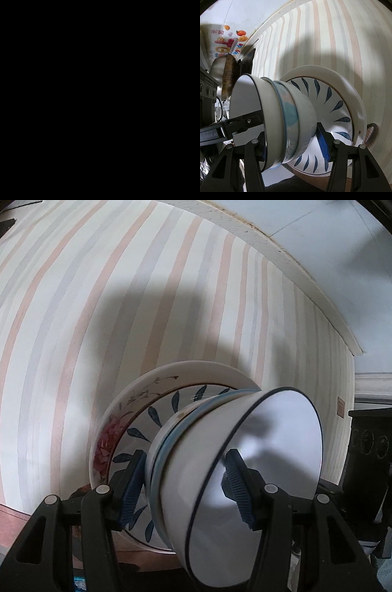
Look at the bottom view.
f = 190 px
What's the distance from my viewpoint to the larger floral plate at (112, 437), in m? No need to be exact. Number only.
0.12
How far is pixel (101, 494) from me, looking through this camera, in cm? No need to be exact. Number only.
7
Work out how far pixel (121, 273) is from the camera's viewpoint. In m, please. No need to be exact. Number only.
0.15
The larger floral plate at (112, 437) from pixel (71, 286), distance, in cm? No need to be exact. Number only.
16
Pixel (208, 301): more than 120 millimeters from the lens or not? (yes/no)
Yes
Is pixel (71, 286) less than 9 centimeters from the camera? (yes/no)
No
